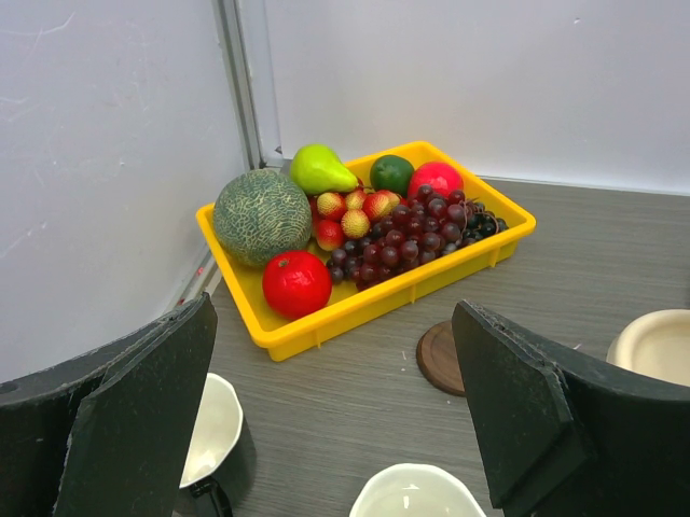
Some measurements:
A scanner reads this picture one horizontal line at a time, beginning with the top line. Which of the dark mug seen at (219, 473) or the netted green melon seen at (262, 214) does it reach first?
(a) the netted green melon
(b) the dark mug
(a) the netted green melon
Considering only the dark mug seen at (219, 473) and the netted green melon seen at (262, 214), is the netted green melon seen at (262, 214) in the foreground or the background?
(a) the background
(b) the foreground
(a) the background
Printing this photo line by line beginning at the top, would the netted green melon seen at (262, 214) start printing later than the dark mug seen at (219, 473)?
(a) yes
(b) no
(b) no
